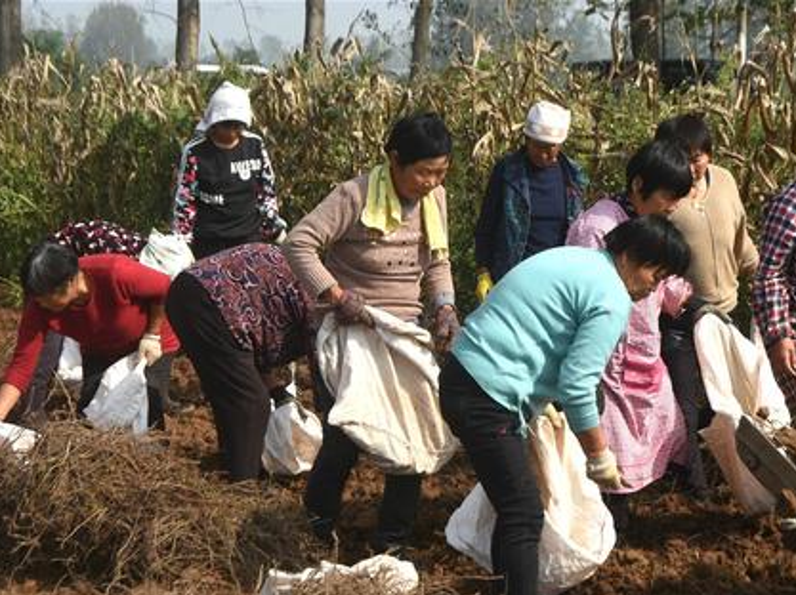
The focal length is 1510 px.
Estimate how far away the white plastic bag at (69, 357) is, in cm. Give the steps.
Endpoints: (71, 338), (63, 381)
Actual size: about 24.4 cm
Size in the image = sqrt((71 - 63)^2 + (381 - 338)^2) = 44 px
Distance = focal length * actual size / size in the image = 1510 * 24.4 / 44 = 837.4 cm
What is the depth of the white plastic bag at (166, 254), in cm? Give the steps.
Endpoints: (146, 239), (192, 263)
Actual size: about 24.8 cm
Size in the image = sqrt((192 - 146)^2 + (263 - 239)^2) = 52 px
Distance = focal length * actual size / size in the image = 1510 * 24.8 / 52 = 720.2 cm
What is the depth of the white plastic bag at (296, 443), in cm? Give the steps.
Endpoints: (291, 399), (291, 477)
Actual size: about 34.1 cm
Size in the image = 477 - 399 = 78 px
Distance = focal length * actual size / size in the image = 1510 * 34.1 / 78 = 660.1 cm
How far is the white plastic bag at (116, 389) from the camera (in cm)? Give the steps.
Endpoints: (133, 353), (133, 434)
Actual size: about 36.0 cm
Size in the image = 434 - 353 = 81 px
Distance = focal length * actual size / size in the image = 1510 * 36.0 / 81 = 671.1 cm
